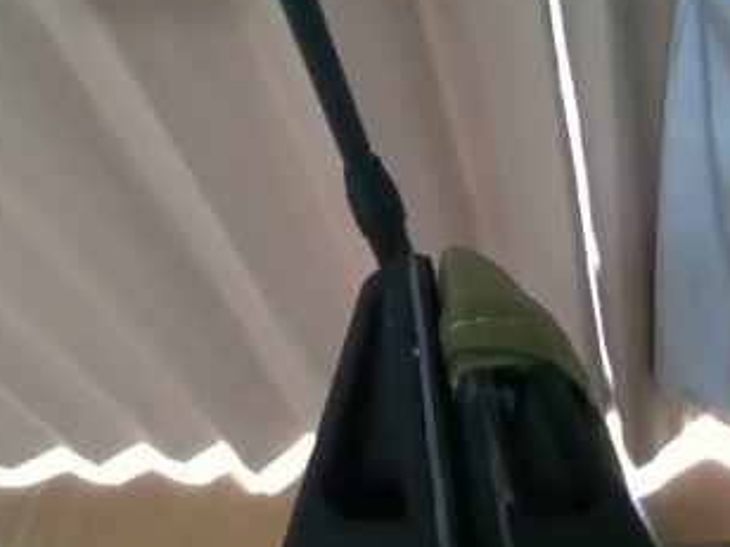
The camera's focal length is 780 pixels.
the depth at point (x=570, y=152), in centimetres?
72.8 centimetres, roughly.

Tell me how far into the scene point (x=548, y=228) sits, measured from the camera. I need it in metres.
Around 0.808 metres.

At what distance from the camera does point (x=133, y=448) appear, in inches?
Looks like 55.2 inches.

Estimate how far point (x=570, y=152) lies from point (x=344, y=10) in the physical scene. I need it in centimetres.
Roughly 24.3 centimetres.

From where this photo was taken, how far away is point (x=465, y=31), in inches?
Somewhere near 25.9 inches.

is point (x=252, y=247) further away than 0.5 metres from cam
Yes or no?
Yes

